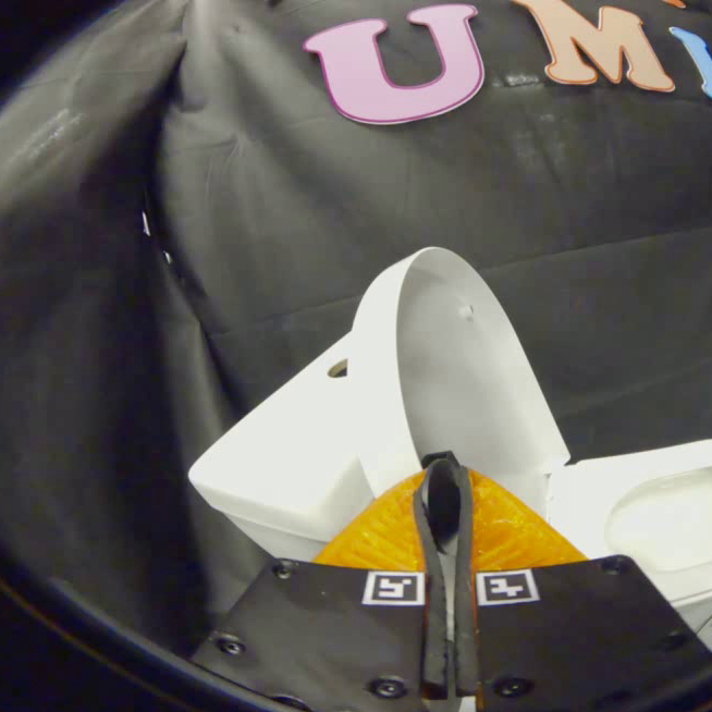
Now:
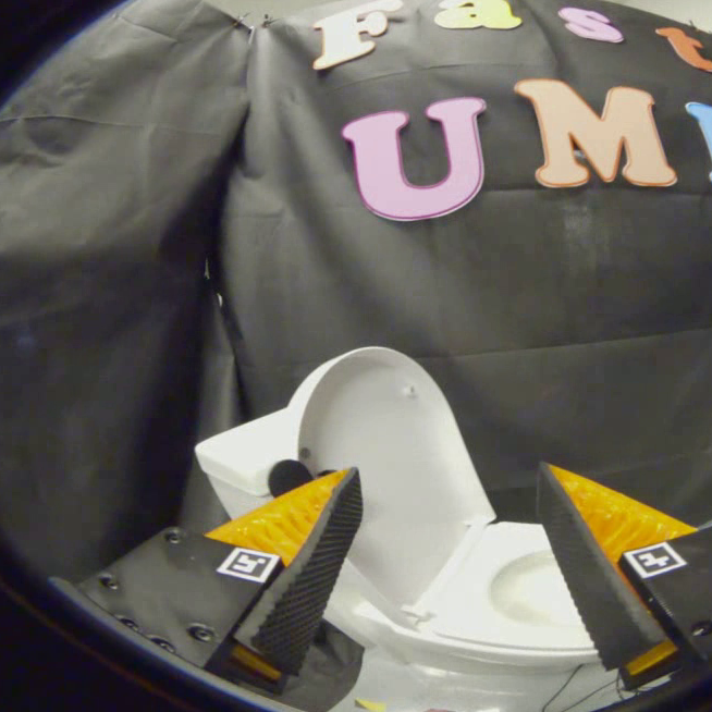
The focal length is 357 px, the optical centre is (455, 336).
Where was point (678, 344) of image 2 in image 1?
[697, 248]
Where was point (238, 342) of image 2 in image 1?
[202, 303]
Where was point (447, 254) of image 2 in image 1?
[449, 156]
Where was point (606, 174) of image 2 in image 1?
[613, 76]
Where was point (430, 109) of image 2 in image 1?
[412, 15]
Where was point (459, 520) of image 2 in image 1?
[536, 468]
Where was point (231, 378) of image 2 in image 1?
[202, 352]
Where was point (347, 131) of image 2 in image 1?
[311, 43]
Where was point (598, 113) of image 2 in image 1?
[594, 24]
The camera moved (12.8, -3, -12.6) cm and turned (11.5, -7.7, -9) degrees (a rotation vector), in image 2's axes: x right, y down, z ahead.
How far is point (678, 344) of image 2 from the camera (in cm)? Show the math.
Match in image 1: (697, 248)
Lens distortion: too large to triangulate
Depth ≈ 72.1 cm
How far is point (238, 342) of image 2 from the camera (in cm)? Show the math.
Match in image 1: (202, 303)
Lens distortion: too large to triangulate
Depth ≈ 67.1 cm
